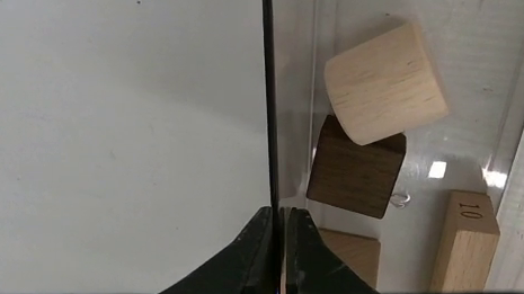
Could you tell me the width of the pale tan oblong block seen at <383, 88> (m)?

0.031 m

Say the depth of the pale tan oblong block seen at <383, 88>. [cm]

13.0 cm

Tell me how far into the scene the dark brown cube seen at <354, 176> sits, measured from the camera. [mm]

150 mm

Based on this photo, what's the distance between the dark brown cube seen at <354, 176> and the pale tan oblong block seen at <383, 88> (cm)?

3.3 cm

